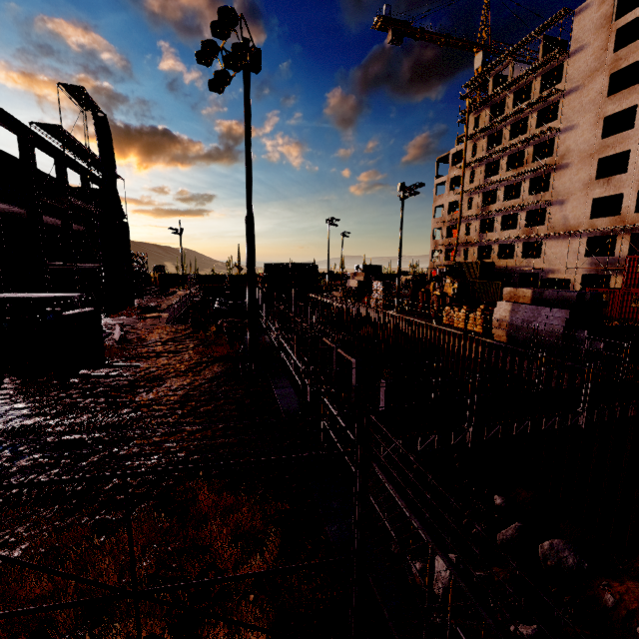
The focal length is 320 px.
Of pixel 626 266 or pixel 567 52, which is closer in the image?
pixel 626 266

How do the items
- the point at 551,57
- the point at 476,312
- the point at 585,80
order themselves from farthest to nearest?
the point at 551,57, the point at 585,80, the point at 476,312

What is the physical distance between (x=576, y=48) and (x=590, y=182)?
1521 cm

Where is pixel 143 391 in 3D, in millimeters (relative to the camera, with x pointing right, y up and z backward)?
(-5834, -2397, -10578)

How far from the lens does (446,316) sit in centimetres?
2309

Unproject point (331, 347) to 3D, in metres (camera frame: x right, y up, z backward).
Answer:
(1.18, -2.70, -30.33)

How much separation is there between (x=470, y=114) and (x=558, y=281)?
31063 millimetres

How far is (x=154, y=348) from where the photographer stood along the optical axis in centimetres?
1574

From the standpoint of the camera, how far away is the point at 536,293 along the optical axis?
16.5m

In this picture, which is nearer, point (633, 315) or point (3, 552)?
point (3, 552)

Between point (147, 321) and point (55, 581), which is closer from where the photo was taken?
point (55, 581)

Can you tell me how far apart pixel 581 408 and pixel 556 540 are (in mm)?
5930

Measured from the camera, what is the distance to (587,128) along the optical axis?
3450cm

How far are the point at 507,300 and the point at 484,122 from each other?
43.1m

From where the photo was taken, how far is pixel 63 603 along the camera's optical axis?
104 inches

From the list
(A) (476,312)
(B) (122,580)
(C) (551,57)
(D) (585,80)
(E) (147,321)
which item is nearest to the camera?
(B) (122,580)

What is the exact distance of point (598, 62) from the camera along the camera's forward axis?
33281mm

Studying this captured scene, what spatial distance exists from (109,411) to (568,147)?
49250 mm

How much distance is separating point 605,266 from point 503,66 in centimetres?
3199

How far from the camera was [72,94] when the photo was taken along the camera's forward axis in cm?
2278

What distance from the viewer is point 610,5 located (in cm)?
3209

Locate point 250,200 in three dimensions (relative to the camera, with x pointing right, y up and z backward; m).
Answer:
(-2.48, 4.26, -11.40)

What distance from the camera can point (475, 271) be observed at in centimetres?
4359
